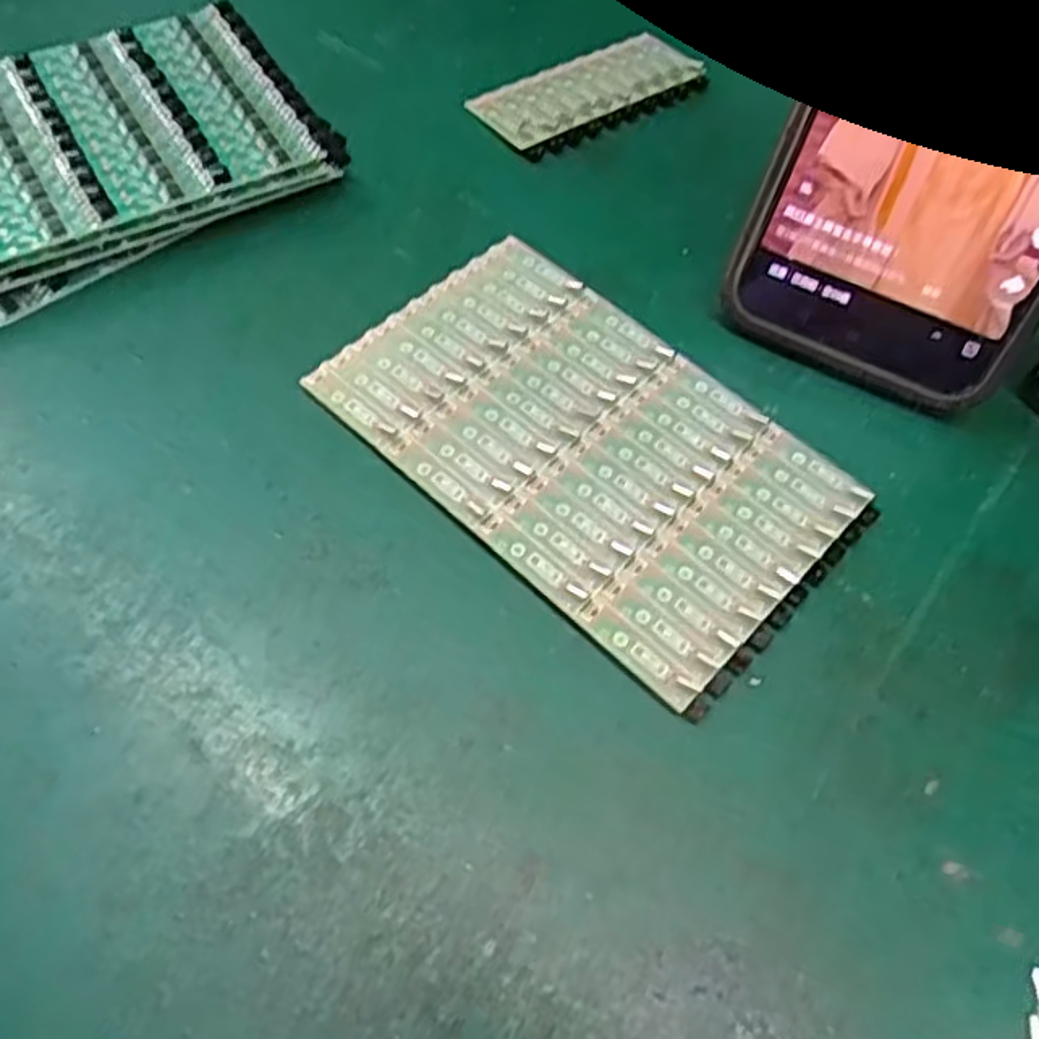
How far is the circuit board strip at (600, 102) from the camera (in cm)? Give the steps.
Edge pixels: (493, 131), (687, 55)
Physical span ≈ 7.1 cm
Apparent span = √((687 − 493)² + (131 − 55)²) = 208 px
Focal length ≈ 920 px
Distance from the camera = focal length × physical span / apparent span = 920 × 7.1 / 208 = 31.4 cm
